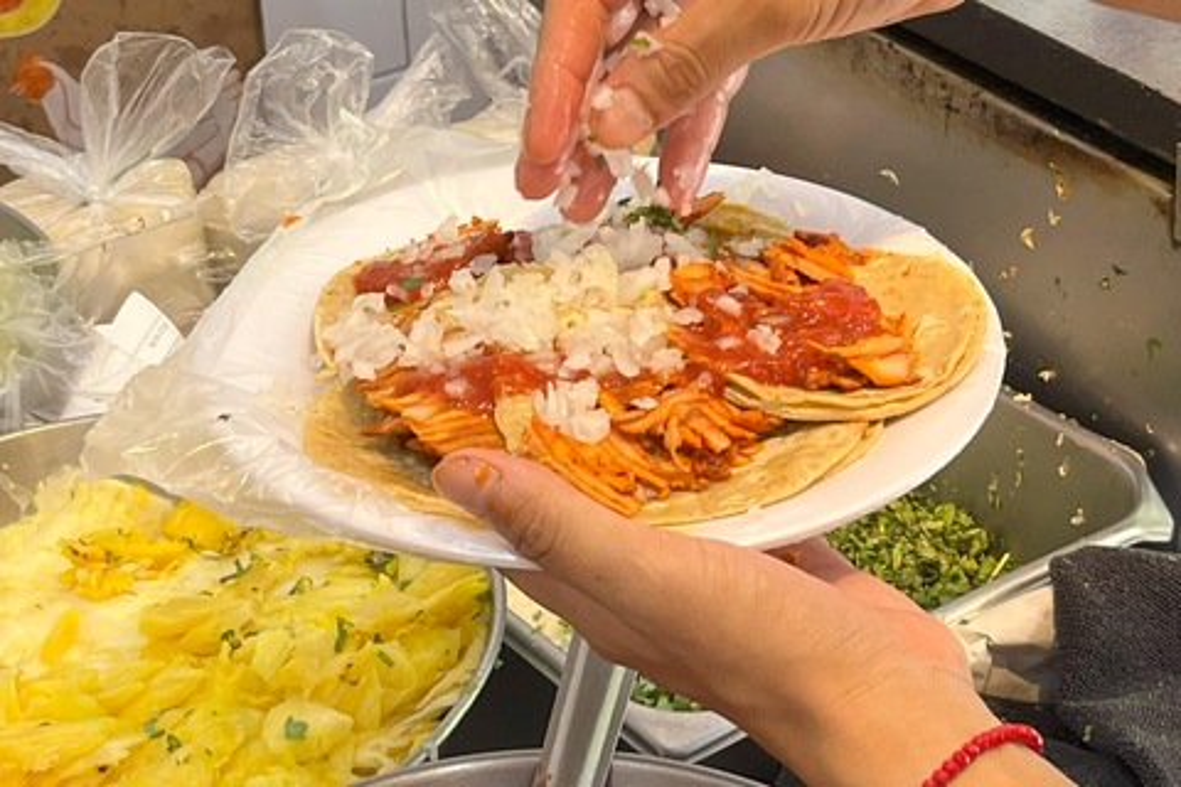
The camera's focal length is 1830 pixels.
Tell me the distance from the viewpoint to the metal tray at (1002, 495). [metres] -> Around 0.716m.
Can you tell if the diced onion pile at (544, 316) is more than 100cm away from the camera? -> No.
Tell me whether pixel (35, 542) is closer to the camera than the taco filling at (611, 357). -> No.
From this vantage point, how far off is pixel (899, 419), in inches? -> Around 20.6in.
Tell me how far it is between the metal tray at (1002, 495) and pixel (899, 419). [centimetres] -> Around 21.0cm.
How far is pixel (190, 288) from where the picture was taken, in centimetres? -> Around 72.5cm.
